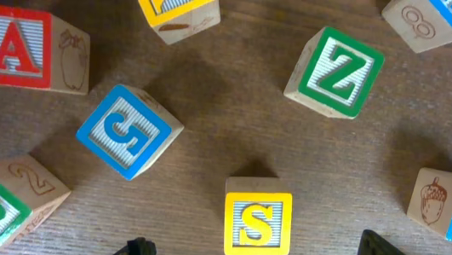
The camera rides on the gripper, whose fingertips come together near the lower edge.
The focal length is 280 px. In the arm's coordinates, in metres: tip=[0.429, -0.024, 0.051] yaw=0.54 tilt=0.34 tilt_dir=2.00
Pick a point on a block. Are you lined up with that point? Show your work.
Block: pixel (31, 48)
Spot straight below the gripper: (242, 222)
Offset right in the picture ≈ -0.085 m
Offset up in the picture ≈ 0.073 m
Picture right, in the arm's axes = (cos(yaw), sin(yaw)) = (cos(0.54), sin(0.54)) = (0.858, 0.514)
Picture up, in the arm's axes = (-sin(yaw), cos(yaw)) = (-0.514, 0.858)
Move = offset right × picture right + offset up × picture up = -0.085 × (0.858, 0.514) + 0.073 × (-0.514, 0.858) = (-0.110, 0.019) m
New position = tip + move = (0.429, -0.024) + (-0.110, 0.019) = (0.319, -0.005) m
Distance to move = √((-0.110)² + 0.019²) = 0.112 m
Lined up (within 0.02 m)? 0.112 ≥ 0.02, so no
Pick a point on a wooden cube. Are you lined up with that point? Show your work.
Wooden cube: pixel (20, 193)
Spot straight below the gripper: (242, 222)
Offset right in the picture ≈ -0.098 m
Offset up in the picture ≈ 0.012 m
Picture right, in the arm's axes = (cos(yaw), sin(yaw)) = (cos(0.54), sin(0.54)) = (0.858, 0.514)
Picture up, in the arm's axes = (-sin(yaw), cos(yaw)) = (-0.514, 0.858)
Move = offset right × picture right + offset up × picture up = -0.098 × (0.858, 0.514) + 0.012 × (-0.514, 0.858) = (-0.090, -0.040) m
New position = tip + move = (0.429, -0.024) + (-0.090, -0.040) = (0.339, -0.064) m
Distance to move = √((-0.090)² + (-0.040)²) = 0.098 m
Lined up (within 0.02 m)? 0.098 ≥ 0.02, so no
